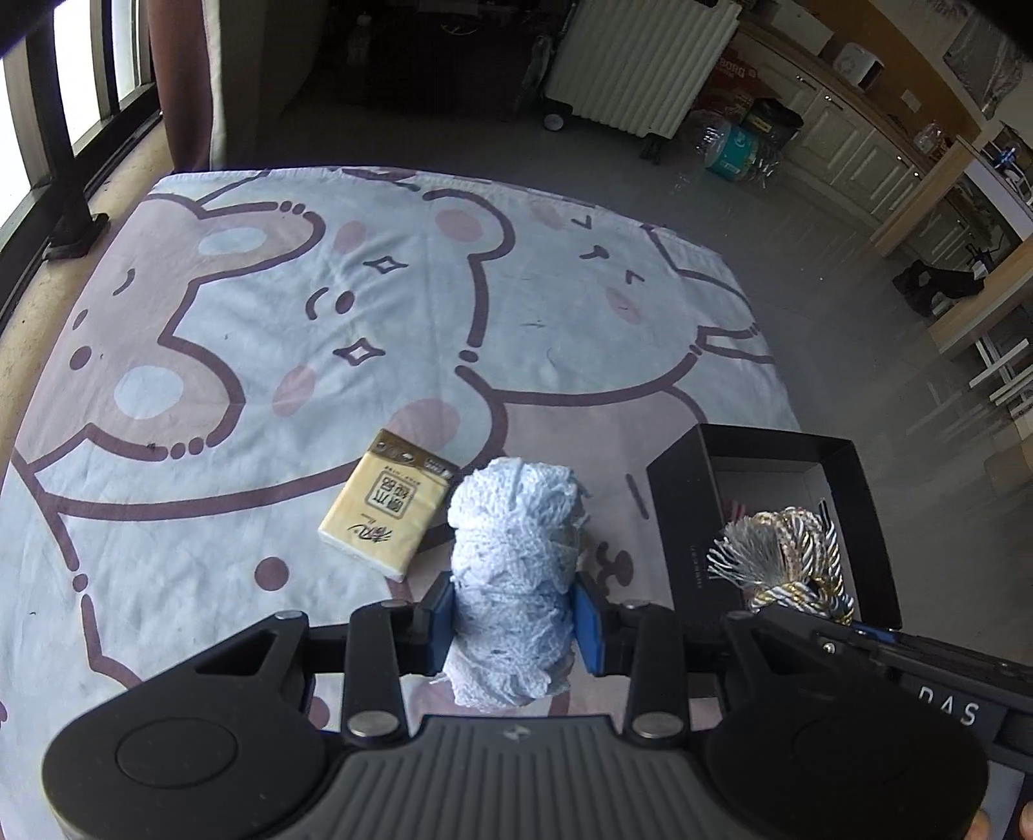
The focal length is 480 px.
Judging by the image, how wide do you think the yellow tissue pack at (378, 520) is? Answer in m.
0.053
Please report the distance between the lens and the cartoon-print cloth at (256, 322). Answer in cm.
31.8
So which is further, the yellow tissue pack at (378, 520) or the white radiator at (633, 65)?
white radiator
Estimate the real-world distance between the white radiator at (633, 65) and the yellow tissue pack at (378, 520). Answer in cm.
115.1
